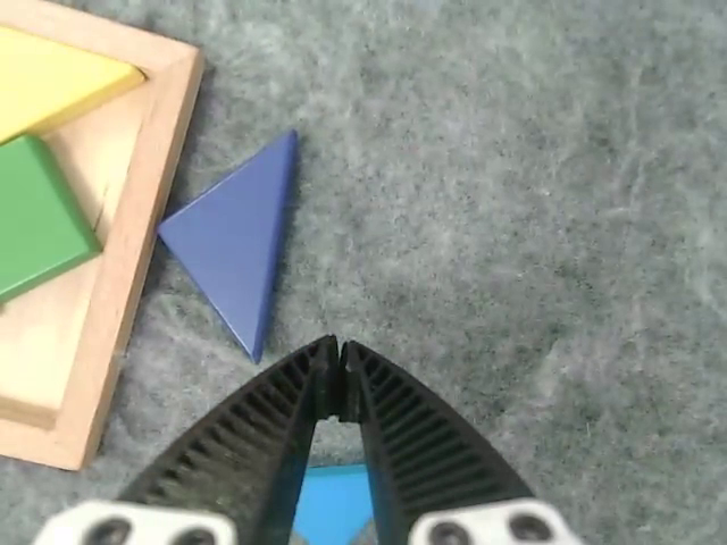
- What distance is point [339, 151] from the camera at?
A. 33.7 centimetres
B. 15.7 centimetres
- B
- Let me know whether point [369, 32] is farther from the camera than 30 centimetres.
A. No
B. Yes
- A
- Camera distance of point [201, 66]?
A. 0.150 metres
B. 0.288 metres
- A
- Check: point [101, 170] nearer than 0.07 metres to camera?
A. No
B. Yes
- A
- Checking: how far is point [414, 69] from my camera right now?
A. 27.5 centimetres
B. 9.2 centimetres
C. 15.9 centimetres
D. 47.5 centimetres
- C
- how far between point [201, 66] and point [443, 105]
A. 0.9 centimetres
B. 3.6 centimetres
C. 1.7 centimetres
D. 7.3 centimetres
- D
